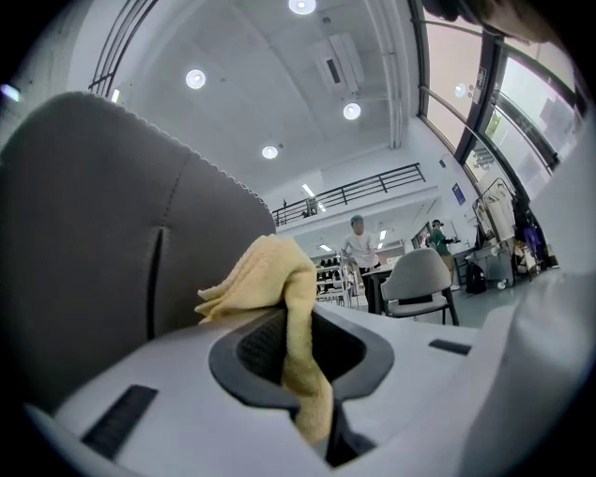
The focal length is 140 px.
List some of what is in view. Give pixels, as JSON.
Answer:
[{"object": "cloth", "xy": [279, 299]}, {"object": "person", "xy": [359, 250]}]

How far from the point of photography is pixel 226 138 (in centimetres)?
462.1

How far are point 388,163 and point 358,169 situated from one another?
113.5 centimetres

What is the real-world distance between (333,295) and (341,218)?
2419mm

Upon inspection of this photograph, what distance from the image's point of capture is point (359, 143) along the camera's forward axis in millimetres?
4743

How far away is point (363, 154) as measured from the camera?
15.610 feet

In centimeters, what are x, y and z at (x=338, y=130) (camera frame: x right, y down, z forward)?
(161.9, -432.5, 471.2)

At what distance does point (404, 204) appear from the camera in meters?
3.454

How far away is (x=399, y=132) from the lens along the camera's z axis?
3565 mm

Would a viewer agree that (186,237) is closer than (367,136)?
Yes

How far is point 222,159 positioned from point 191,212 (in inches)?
285.19

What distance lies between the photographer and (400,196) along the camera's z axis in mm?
3516

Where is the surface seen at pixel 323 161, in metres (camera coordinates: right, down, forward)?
(1.055, -3.175, 5.400)

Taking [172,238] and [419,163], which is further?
[419,163]

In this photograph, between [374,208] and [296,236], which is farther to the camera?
[296,236]

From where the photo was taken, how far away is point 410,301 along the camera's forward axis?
856 millimetres

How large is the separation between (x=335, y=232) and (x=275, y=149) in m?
3.625

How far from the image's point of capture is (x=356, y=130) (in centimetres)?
470.4
